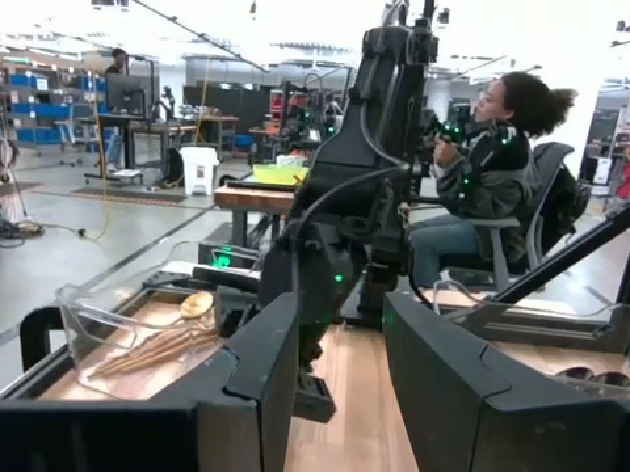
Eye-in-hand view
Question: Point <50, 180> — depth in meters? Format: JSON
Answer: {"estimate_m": 5.22}

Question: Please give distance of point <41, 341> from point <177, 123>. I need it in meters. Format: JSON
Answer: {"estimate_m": 5.14}

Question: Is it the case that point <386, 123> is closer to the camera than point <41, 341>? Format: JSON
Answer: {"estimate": true}

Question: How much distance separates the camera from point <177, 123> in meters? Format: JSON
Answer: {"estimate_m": 5.24}

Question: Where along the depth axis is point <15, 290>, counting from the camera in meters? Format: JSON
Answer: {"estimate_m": 2.56}

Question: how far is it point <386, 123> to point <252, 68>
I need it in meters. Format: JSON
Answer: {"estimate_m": 5.35}

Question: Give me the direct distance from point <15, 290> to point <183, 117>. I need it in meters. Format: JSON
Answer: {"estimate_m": 3.37}

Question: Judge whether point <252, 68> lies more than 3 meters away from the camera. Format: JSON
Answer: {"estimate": true}

